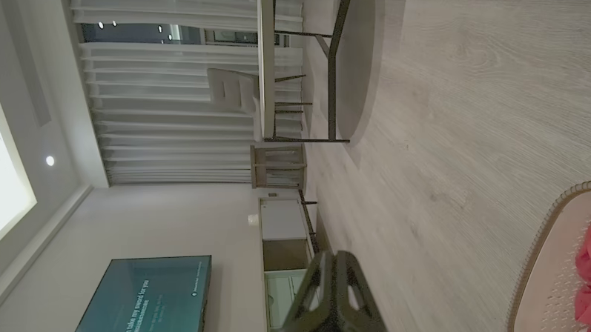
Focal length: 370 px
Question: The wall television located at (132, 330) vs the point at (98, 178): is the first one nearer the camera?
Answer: Yes.

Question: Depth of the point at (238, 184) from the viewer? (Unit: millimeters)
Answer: 4636

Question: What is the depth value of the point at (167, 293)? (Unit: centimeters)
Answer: 279.7

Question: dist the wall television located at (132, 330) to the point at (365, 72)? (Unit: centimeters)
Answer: 223.6

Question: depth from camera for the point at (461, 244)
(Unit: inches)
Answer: 34.1

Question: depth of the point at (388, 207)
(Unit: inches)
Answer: 55.0

